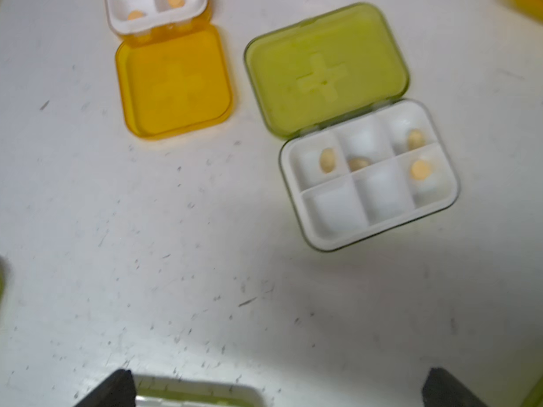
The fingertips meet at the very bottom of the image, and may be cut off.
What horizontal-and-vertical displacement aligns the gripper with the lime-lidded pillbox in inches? right 1.7 inches, up 2.0 inches
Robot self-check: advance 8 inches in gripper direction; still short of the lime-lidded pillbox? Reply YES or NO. NO
